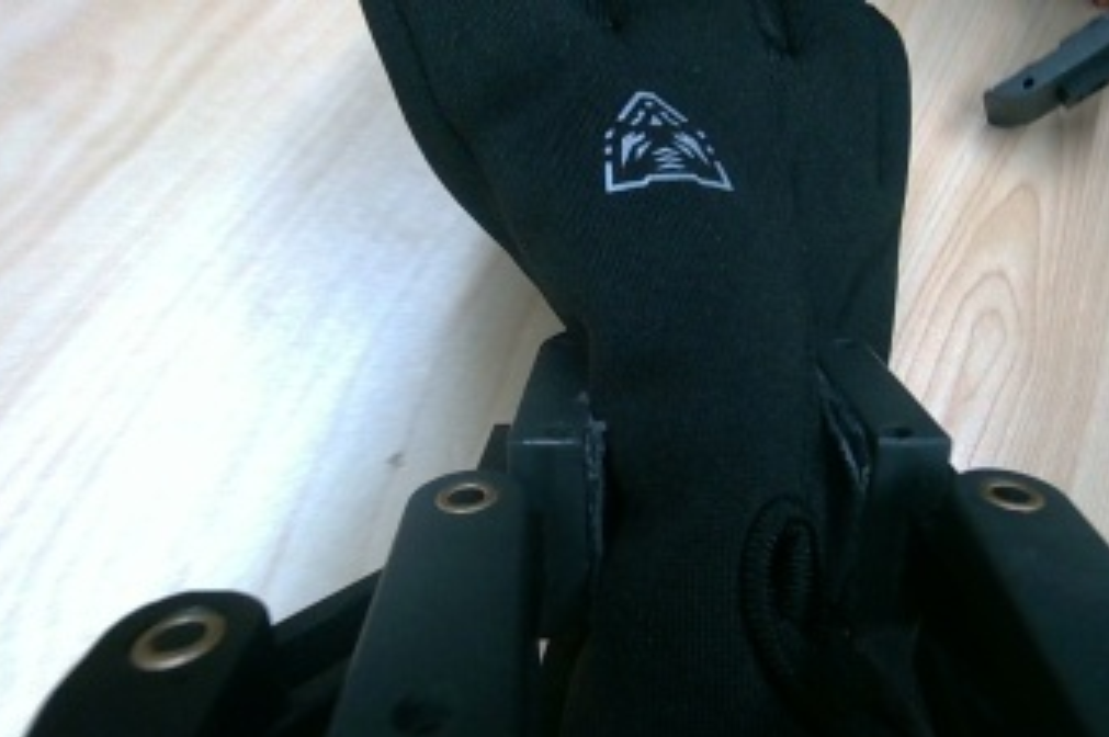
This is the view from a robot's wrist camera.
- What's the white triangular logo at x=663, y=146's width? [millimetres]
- I'd say 14 millimetres.
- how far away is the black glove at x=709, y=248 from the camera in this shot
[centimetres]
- About 9.2 centimetres.
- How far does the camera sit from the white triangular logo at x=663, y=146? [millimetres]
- It's roughly 97 millimetres from the lens.
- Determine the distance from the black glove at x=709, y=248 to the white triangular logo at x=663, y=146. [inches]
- Straight line: 0.7 inches.
